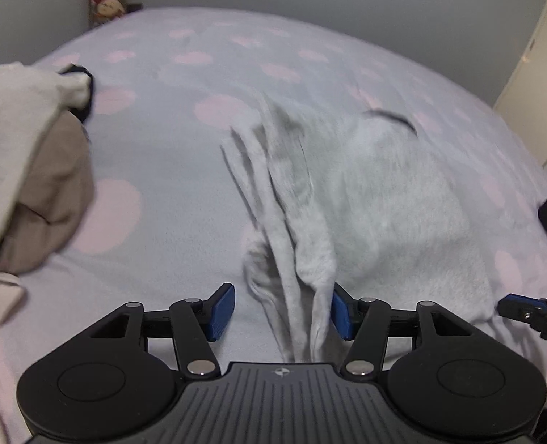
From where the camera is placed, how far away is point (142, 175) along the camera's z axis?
0.653 feet

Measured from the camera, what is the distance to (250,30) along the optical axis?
54.3 cm

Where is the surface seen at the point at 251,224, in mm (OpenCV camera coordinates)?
(-16, 2, 193)

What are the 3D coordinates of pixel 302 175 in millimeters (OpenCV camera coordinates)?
(22, -36, 199)

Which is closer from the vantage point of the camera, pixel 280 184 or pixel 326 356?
pixel 326 356

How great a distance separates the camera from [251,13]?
733 mm

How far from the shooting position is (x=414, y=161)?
238mm

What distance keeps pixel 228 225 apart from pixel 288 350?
9.6cm

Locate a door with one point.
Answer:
[533,77]

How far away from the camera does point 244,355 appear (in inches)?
5.41

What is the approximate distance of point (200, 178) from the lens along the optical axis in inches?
8.26

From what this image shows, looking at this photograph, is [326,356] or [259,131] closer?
[326,356]

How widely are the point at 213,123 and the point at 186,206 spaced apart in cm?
11.4

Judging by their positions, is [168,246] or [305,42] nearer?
[168,246]

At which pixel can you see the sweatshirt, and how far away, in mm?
(370, 193), 212 mm

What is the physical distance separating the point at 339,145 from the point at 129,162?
7.77 inches

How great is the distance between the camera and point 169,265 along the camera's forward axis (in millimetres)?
160

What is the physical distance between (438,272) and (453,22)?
1.303m

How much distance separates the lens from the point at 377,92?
17.81 inches
